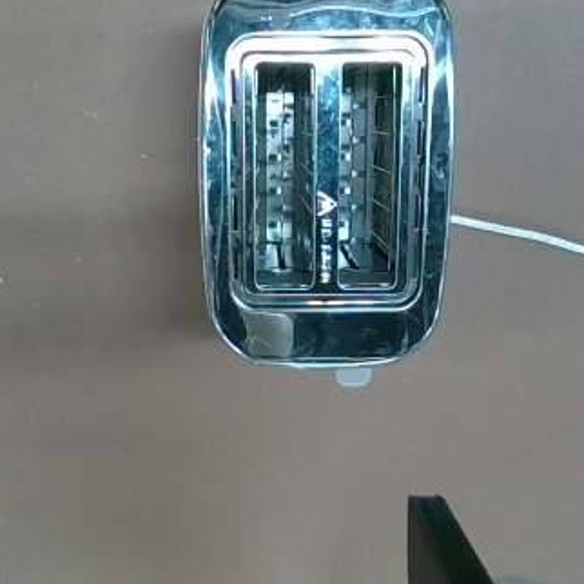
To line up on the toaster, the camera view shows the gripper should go up.
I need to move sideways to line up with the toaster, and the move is 63 mm to the right.
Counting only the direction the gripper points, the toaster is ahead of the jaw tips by 275 mm.
